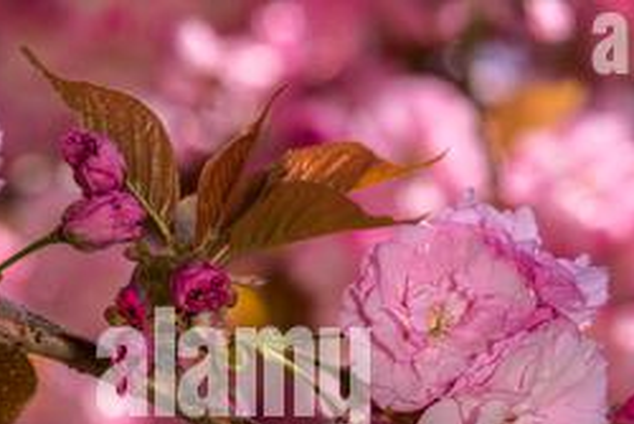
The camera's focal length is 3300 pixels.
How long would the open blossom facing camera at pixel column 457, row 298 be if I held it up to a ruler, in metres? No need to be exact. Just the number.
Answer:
0.05
